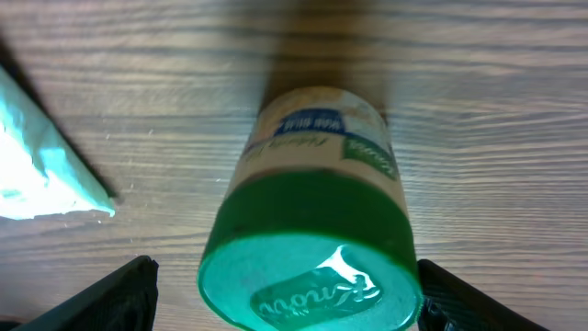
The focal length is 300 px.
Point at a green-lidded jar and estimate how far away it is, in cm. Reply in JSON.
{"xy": [309, 266], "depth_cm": 7.9}
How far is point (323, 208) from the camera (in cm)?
7.9
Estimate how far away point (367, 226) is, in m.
0.078
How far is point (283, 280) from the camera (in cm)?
8.3
